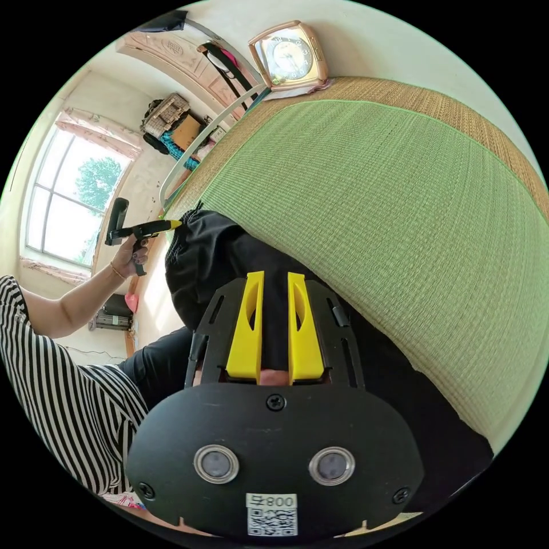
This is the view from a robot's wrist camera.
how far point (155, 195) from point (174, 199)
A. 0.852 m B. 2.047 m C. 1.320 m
B
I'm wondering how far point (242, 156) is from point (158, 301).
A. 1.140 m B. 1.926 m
B
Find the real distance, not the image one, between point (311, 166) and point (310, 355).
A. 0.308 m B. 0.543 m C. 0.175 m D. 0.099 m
A
